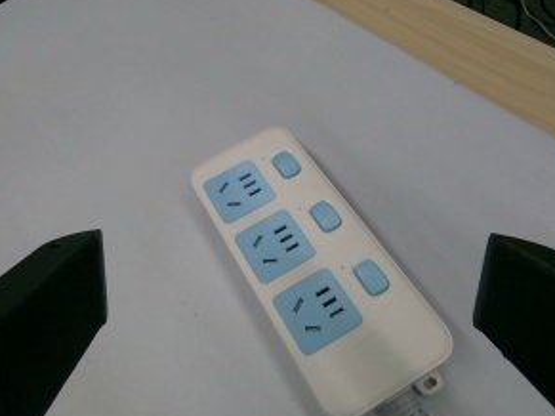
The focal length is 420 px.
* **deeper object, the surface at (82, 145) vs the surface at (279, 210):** the surface at (82, 145)
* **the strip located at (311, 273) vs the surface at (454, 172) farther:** the surface at (454, 172)
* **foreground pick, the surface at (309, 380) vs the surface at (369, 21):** the surface at (309, 380)
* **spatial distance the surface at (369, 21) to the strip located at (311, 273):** 0.248m
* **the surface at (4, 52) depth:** 0.379m
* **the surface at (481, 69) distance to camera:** 0.335m
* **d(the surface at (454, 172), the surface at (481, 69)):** 0.116m
